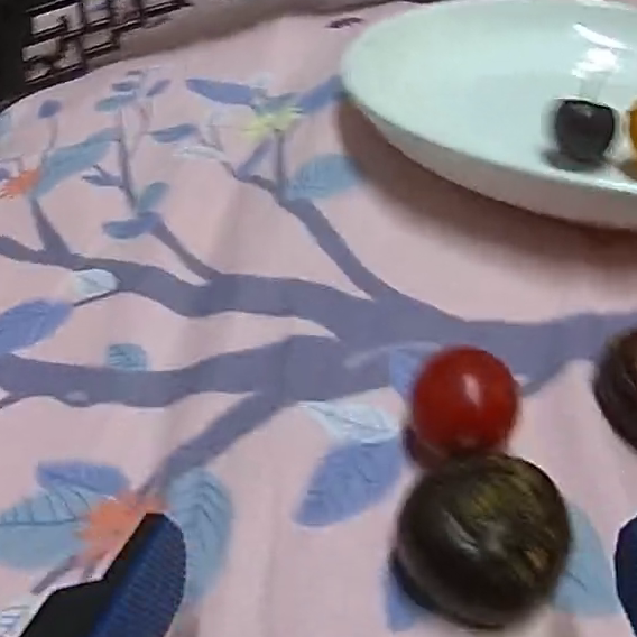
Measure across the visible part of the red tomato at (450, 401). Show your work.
Real span ~ 2.7 cm
Edges: (412, 401), (518, 401)
Apparent span = 518 - 412 = 106 px
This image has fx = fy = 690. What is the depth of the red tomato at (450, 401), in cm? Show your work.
Distance = focal length * real span / apparent span = 690 * 2.7 / 106 = 17.6 cm
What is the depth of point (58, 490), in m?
0.17
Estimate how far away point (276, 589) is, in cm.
15.3
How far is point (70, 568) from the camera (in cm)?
15.7
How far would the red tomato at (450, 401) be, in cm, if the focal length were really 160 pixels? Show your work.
Distance = focal length * real span / apparent span = 160 * 2.7 / 106 = 4.1 cm
